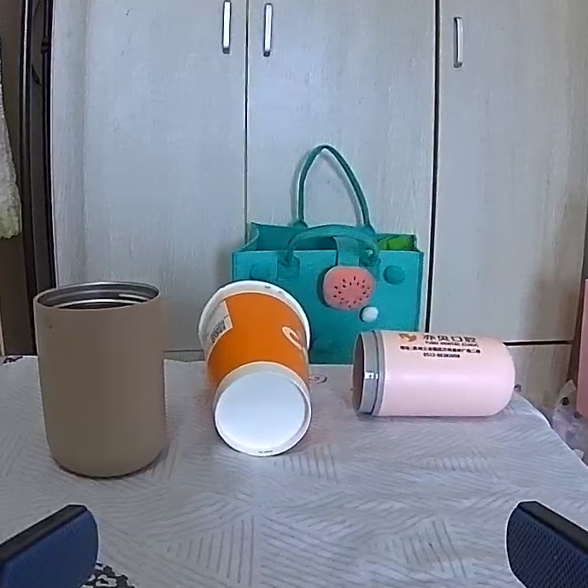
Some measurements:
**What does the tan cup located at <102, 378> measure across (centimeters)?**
Looks like 7.2 centimeters.

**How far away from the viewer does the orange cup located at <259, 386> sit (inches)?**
Roughly 14.8 inches.

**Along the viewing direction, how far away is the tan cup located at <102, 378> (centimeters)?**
Looks like 33.0 centimeters.

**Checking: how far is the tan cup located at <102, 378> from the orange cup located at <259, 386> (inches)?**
Somewhere around 3.7 inches.

